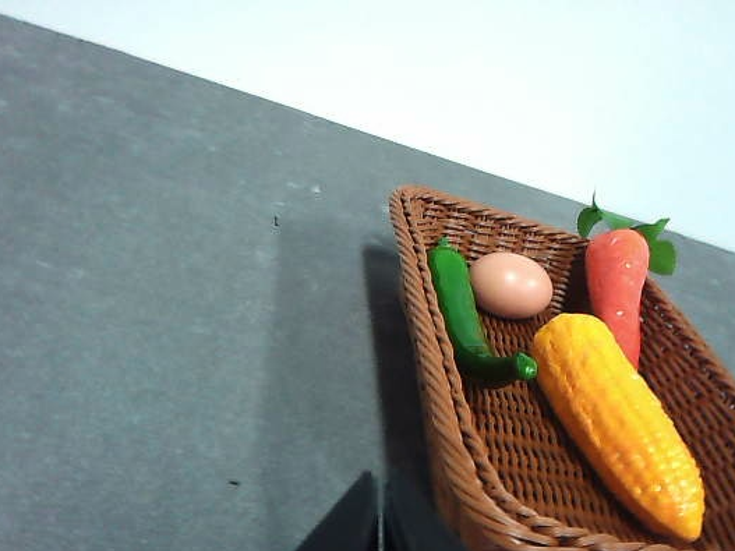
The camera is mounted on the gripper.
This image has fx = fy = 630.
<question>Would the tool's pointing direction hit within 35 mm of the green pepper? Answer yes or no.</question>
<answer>no</answer>
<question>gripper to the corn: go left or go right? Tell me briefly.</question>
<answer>Right!</answer>
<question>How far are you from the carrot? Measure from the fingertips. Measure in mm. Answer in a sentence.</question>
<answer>It's 339 mm.</answer>
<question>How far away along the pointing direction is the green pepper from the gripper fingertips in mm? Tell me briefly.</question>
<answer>Still 246 mm.</answer>
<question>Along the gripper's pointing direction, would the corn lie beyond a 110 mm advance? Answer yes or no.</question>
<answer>yes</answer>
